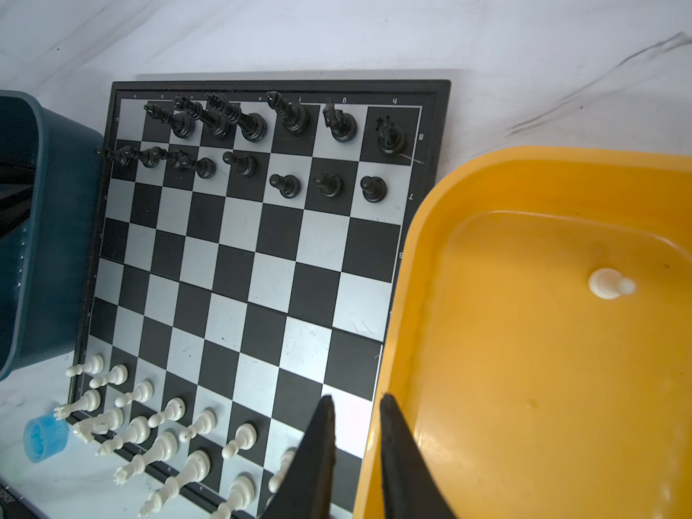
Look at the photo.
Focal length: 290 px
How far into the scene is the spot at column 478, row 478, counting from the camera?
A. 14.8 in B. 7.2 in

B. 7.2 in

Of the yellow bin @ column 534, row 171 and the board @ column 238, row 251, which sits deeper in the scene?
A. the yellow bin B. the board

B. the board

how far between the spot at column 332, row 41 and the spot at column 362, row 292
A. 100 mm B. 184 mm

B. 184 mm

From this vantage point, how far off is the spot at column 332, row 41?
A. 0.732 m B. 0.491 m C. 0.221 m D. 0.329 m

C. 0.221 m

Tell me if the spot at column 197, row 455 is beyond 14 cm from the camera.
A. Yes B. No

A. Yes

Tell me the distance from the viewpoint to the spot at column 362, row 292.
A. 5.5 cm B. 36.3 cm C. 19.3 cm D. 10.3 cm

C. 19.3 cm

